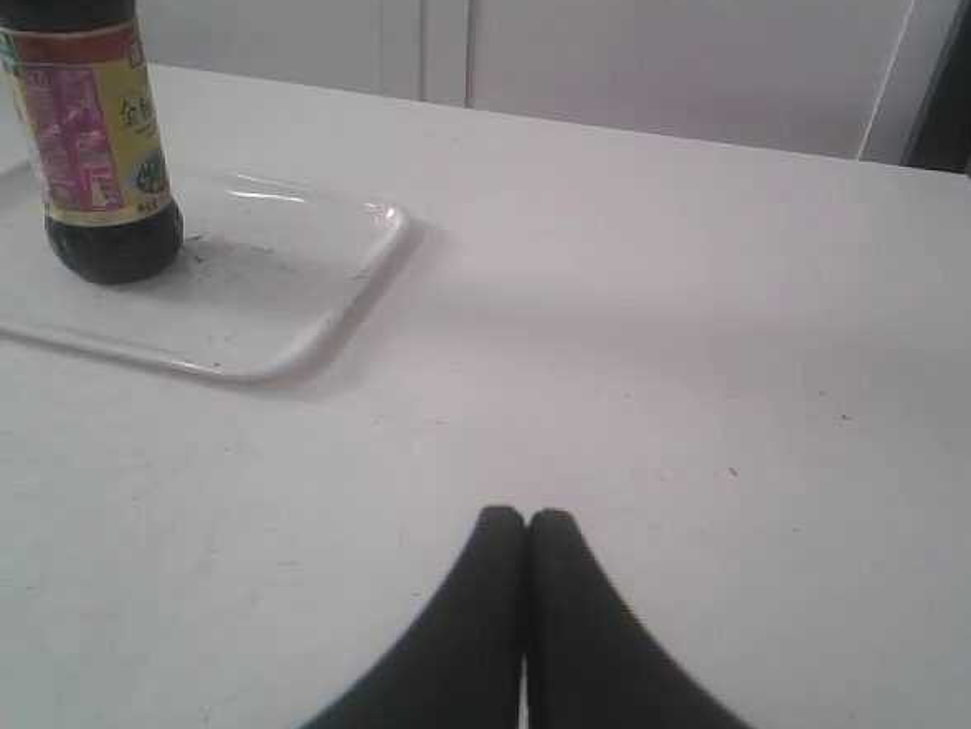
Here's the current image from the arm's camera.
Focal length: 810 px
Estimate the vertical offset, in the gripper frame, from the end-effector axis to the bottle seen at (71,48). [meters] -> up: 0.072 m
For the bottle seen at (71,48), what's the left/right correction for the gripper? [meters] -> left: 0.198 m
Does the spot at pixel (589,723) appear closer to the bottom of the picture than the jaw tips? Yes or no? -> yes
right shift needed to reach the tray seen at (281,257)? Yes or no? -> no
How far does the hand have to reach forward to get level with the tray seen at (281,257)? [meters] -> 0.365 m
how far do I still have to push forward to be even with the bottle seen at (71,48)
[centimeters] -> 29.0 cm
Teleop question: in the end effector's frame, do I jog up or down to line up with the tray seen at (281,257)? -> down
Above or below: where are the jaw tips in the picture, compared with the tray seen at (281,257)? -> below
